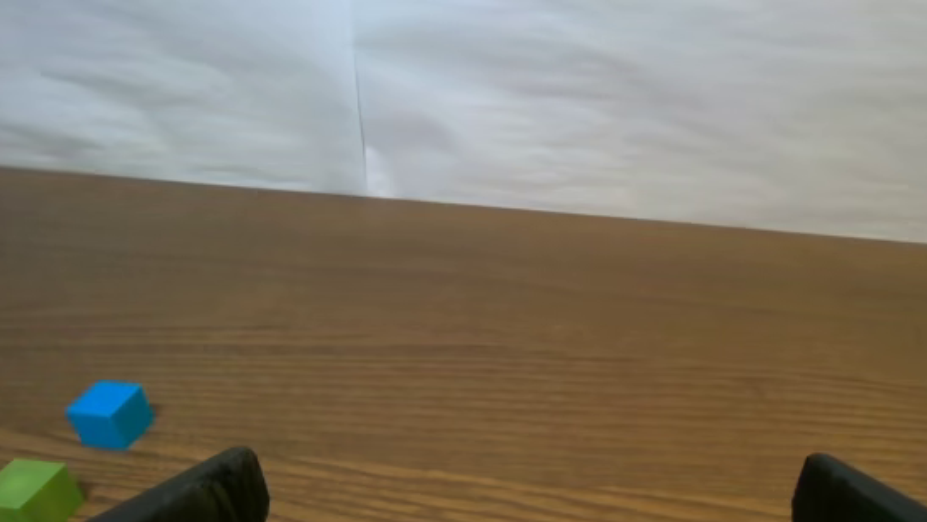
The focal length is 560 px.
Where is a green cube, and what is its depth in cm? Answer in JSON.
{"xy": [33, 494], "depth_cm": 25.6}
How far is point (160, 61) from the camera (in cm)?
58.7
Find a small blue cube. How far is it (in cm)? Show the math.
Position in the image: (109, 414)
Endpoints: (90, 390), (134, 439)
Span in the image = sqrt((134 - 90)**2 + (439 - 390)**2) = 66 px
Physical span ~ 3.8 cm
Depth = focal length * physical span / span in the image = 560 * 3.8 / 66 = 32.2 cm
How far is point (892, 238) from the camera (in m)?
0.615
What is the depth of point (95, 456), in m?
0.310
